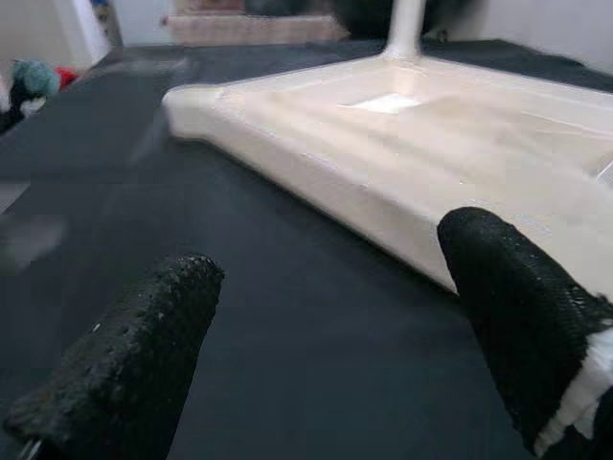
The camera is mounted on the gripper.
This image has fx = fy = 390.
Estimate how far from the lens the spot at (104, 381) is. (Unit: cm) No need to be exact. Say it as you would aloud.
Six centimetres

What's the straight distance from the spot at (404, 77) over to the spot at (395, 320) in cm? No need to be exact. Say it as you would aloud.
Thirty-six centimetres

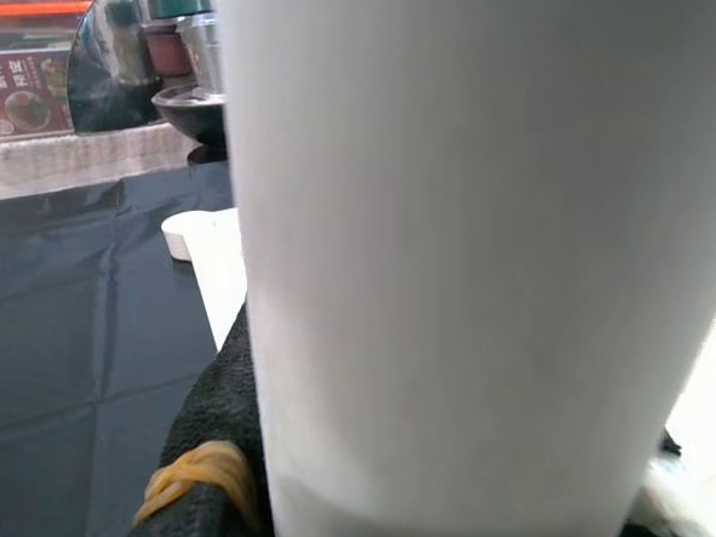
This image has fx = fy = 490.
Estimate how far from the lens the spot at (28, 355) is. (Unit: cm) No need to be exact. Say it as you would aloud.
Forty centimetres

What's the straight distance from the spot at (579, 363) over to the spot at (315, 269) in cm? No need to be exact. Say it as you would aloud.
Three centimetres

